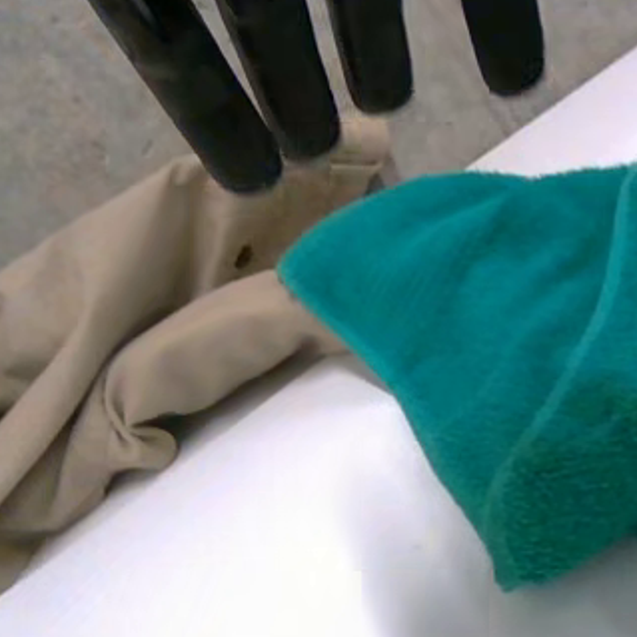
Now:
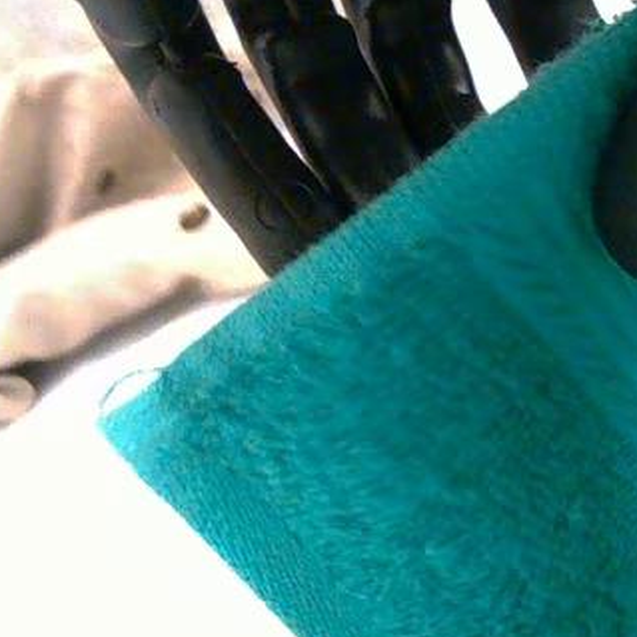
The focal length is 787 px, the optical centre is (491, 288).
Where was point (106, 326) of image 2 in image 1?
[236, 384]
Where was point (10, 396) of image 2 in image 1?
[154, 445]
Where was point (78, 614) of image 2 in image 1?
out of view
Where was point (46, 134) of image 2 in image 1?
[193, 214]
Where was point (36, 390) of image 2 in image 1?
[177, 441]
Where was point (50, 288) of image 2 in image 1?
[189, 346]
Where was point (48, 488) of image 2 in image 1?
[179, 527]
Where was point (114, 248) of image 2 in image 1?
[243, 310]
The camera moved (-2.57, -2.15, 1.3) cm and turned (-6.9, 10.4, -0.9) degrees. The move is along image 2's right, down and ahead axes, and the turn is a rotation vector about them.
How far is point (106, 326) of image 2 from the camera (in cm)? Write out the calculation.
In image 1: (236, 384)
Lens distortion: small
Corrected for the turn = (236, 384) rotated by (6.9, -10.4, 0.9) degrees = (68, 287)
Shift in y = 287 - 326 = -39 px
Pixels from centre = 287 - 288 = -1 px
Depth = (focal length · move down - pixels from centre · move ahead) / shift = (787 · (-2.15) - (-1) · 1.3) / (-39) = (-1692.05 - (-1.3)) / (-39) = -1690.75 / (-39) = 43.4 cm
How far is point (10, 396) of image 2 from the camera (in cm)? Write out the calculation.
In image 1: (154, 445)
Lens distortion: small
Corrected for the turn = (154, 445) rotated by (6.9, -10.4, 0.9) degrees = (-26, 352)
Shift in y = 352 - 396 = -44 px
Pixels from centre = 352 - 288 = 64 px
Depth = (focal length · move down - pixels from centre · move ahead) / shift = (787 · (-2.15) - 64 · 1.3) / (-44) = (-1692.05 - 83.2) / (-44) = -1775.25 / (-44) = 40.3 cm
